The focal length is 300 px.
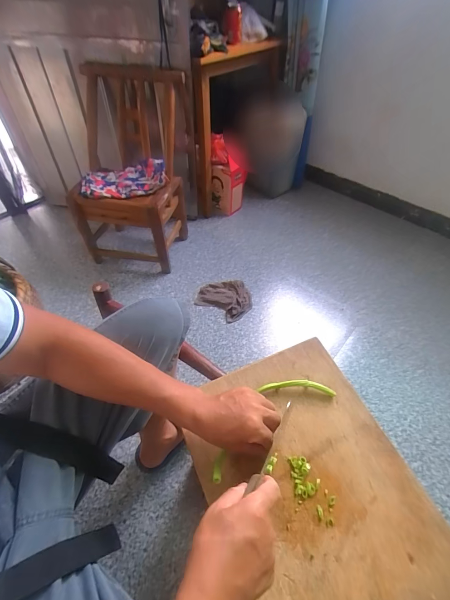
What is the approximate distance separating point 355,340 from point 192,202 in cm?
101.9

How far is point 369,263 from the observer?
133.8 centimetres

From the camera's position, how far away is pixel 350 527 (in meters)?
0.410

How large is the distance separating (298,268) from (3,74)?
4.293ft

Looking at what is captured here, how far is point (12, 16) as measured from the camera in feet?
2.829

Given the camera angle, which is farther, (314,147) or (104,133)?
(314,147)

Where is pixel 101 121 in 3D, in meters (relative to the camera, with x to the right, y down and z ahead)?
(-0.469, -0.675, 1.125)

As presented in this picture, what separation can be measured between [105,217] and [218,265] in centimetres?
47.2

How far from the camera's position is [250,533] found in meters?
0.298

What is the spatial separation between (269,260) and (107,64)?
87.8 centimetres

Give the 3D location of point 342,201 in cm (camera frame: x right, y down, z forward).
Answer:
(63.8, -53.5, 160.9)

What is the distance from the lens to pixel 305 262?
1310 mm

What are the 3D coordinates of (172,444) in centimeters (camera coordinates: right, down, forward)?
(-12.2, 33.5, 68.7)

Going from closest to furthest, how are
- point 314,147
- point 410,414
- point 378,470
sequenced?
point 378,470 < point 410,414 < point 314,147

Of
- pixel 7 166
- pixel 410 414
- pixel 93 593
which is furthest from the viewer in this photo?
pixel 7 166

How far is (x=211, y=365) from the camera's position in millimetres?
574

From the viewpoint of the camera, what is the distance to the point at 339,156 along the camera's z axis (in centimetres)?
156.6

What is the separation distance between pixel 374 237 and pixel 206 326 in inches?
38.52

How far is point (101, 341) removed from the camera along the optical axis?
38.4cm

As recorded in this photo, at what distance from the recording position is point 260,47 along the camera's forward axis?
1.179 metres

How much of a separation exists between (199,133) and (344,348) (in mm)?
1085

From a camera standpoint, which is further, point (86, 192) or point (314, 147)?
point (314, 147)

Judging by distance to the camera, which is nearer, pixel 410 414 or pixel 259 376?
pixel 259 376
